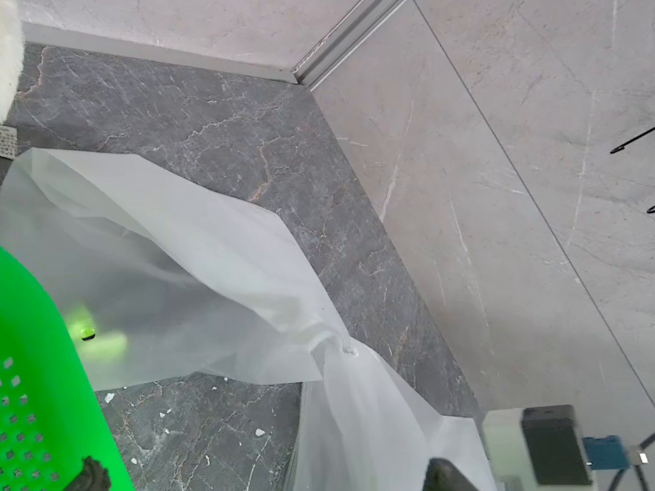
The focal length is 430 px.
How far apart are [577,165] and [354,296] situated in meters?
0.336

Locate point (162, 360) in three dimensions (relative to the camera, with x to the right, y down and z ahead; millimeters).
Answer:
(-117, 76, 286)

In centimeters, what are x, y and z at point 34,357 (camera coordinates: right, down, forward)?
(-10.9, 3.9, 14.4)

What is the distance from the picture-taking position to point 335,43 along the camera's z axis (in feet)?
2.235

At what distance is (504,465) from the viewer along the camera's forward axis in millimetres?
238

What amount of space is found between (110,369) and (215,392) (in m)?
0.082

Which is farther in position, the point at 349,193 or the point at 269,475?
the point at 349,193

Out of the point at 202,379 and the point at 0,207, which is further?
the point at 202,379

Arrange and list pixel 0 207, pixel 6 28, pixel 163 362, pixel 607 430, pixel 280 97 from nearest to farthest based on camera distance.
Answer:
pixel 6 28
pixel 0 207
pixel 163 362
pixel 280 97
pixel 607 430

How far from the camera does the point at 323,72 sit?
708 millimetres

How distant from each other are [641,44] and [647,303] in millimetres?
292

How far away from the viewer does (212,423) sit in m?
0.297

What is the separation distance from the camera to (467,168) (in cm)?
66.6

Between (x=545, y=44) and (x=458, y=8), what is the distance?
4.80 inches

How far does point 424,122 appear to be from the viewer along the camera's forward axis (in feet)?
2.230

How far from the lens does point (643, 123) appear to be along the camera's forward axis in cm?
56.8

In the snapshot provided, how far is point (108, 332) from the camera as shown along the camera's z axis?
0.858 feet

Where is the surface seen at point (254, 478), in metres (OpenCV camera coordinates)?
(-0.054, 0.159, 0.305)

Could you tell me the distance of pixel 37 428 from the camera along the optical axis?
0.475 ft

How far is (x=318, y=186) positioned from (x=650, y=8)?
0.415 m

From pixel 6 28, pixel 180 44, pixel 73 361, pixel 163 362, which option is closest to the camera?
pixel 73 361

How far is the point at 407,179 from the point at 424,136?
66 mm

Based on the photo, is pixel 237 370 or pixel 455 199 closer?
pixel 237 370
